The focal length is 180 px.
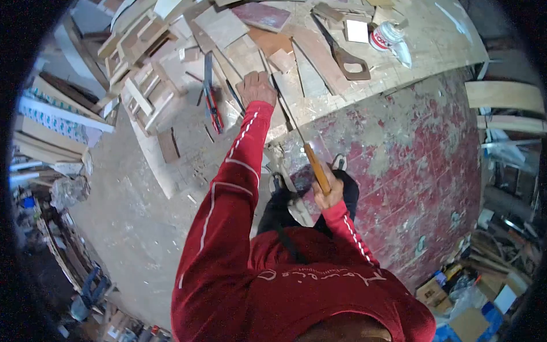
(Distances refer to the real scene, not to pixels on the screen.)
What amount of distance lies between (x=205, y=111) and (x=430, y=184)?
184.3cm

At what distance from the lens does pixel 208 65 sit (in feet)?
1.485

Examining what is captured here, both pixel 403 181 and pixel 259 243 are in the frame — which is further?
pixel 403 181

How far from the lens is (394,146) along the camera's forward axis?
110.2cm

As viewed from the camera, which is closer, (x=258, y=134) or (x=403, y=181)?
(x=258, y=134)

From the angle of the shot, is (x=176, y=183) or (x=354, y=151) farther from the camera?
(x=354, y=151)

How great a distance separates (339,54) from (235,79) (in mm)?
321

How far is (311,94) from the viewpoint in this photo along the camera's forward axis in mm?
480

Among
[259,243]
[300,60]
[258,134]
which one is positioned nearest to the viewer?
[258,134]

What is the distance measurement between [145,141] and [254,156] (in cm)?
45.7

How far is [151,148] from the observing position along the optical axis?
52.0cm

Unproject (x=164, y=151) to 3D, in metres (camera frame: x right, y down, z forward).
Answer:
(-0.374, -0.068, 0.523)

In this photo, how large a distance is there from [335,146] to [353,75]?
0.694 metres

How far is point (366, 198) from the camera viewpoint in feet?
3.883

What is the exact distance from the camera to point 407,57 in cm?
39.9

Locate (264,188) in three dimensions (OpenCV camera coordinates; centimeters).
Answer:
(-6.9, 13.0, 130.5)

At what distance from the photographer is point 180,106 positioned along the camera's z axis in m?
0.490

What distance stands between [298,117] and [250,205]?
0.318 metres

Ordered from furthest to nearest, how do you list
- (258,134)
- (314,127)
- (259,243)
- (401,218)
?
(401,218), (314,127), (259,243), (258,134)

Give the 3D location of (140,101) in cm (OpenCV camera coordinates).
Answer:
(-44.0, -23.2, 42.8)

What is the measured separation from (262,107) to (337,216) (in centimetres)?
32.5

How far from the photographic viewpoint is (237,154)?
34.4 cm

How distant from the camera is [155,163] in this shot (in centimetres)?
53.2
